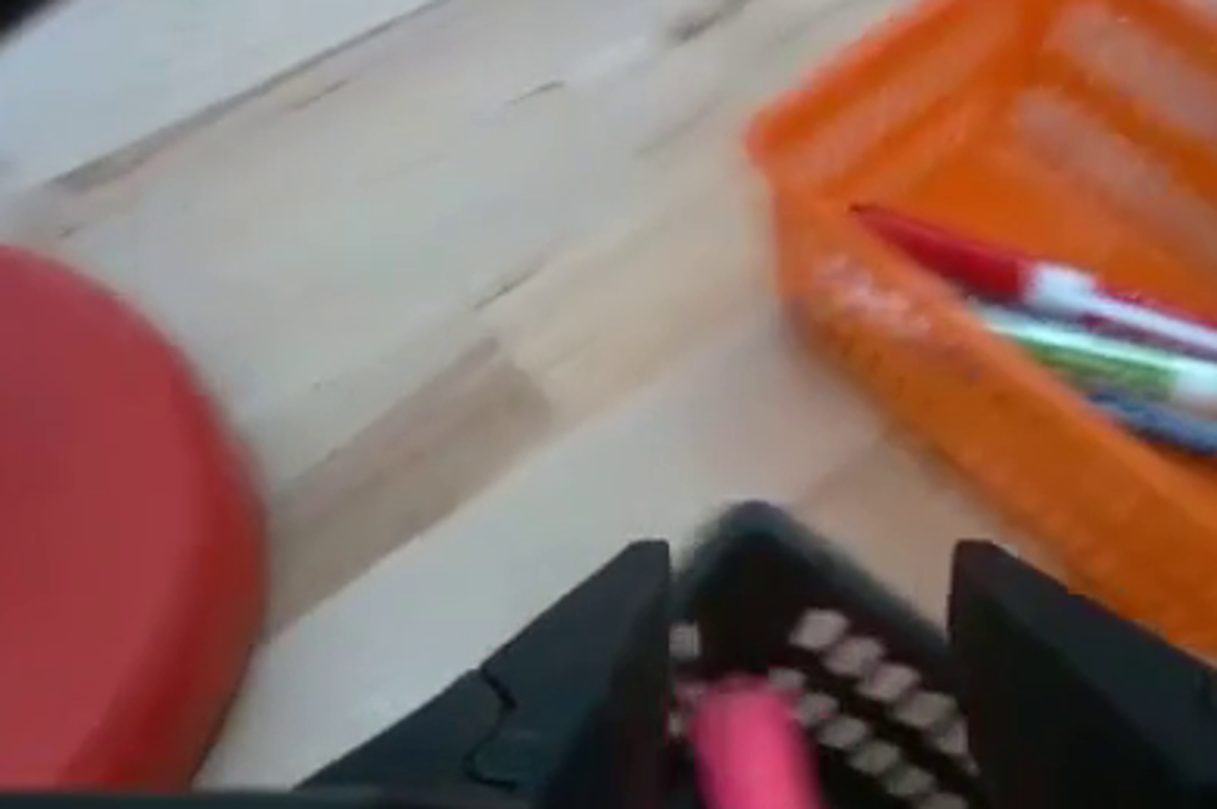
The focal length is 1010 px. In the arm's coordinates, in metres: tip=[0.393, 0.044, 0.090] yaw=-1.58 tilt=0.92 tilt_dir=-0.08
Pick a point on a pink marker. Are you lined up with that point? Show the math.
Pink marker: pixel (751, 751)
Where the gripper would land if lowered straight down: (754, 741)
Gap right in the image ≈ 0.000 m
Gap up in the image ≈ -0.001 m
Image right, in the arm's axes = (cos(yaw), sin(yaw)) = (cos(-1.58), sin(-1.58)) = (-0.009, -1.000)
Image up, in the arm's axes = (-sin(yaw), cos(yaw)) = (1.000, -0.009)
Move = gap right · image right + gap up · image up = 0.000 · (-0.009, -1.000) + (-0.001) · (1.000, -0.009) = (-0.001, 0.000) m
New position = tip + move = (0.393, 0.044) + (-0.001, 0.000) = (0.392, 0.044) m
Length of the move = √((-0.001)² + 0.000²) = 0.001 m
Lined up (within 0.02 m)? 0.001 < 0.02, so yes
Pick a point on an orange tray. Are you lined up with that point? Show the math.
Orange tray: pixel (1062, 113)
Where the gripper would land if lowered straight down: (754, 741)
Gap right in the image ≈ 0.083 m
Gap up in the image ≈ 0.161 m
Image right, in the arm's axes = (cos(yaw), sin(yaw)) = (cos(-1.58), sin(-1.58)) = (-0.009, -1.000)
Image up, in the arm's axes = (-sin(yaw), cos(yaw)) = (1.000, -0.009)
Move = gap right · image right + gap up · image up = 0.083 · (-0.009, -1.000) + 0.161 · (1.000, -0.009) = (0.160, -0.084) m
New position = tip + move = (0.393, 0.044) + (0.160, -0.084) = (0.553, -0.040) m
Length of the move = √(0.160² + (-0.084)²) = 0.181 m
Lined up (within 0.02 m)? 0.181 ≥ 0.02, so no
